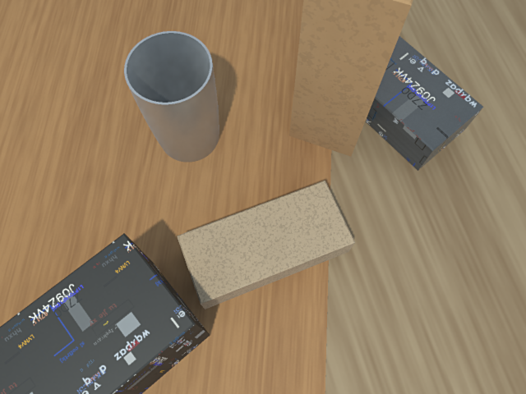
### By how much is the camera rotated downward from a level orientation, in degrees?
69

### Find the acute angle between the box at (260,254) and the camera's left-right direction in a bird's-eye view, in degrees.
22

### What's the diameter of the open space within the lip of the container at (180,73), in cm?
4.4

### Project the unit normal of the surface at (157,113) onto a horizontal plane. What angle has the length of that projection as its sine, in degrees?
89

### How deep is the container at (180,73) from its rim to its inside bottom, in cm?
7.2

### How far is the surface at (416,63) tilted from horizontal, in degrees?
0

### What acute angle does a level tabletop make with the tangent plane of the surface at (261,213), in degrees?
0

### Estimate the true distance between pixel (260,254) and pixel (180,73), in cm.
12.2

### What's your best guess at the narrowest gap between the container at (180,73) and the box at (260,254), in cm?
5.0

